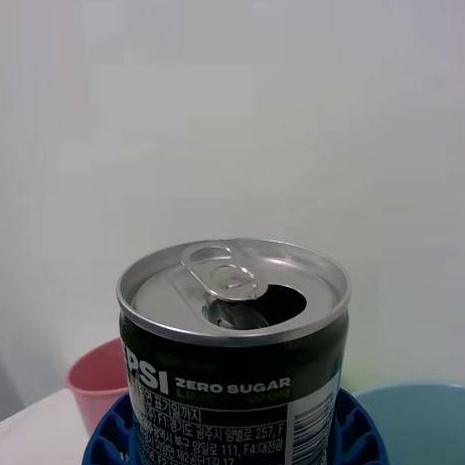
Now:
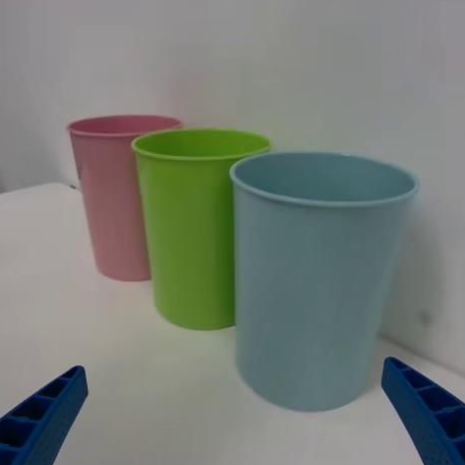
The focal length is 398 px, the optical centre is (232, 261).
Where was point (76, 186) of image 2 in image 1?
hidden
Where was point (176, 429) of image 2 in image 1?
out of view
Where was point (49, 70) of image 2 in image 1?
[48, 281]
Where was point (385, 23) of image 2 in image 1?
[439, 220]
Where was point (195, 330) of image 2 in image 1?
out of view
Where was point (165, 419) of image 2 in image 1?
out of view
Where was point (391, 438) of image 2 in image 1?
out of view
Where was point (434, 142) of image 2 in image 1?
out of view
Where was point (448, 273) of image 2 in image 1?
out of view
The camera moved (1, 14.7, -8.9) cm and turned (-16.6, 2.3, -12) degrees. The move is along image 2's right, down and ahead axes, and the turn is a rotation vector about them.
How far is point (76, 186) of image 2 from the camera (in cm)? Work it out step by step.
In image 1: hidden, so can't triangulate
Depth by eye ≈ 98.1 cm
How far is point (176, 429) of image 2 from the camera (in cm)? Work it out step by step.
In image 1: out of view, so can't triangulate
Depth by eye ≈ 37.5 cm
